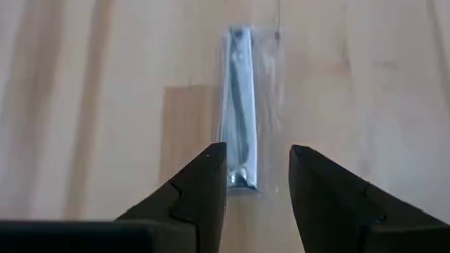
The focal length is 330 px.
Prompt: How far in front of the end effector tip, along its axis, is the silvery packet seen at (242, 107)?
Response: About 41 mm, forward only.

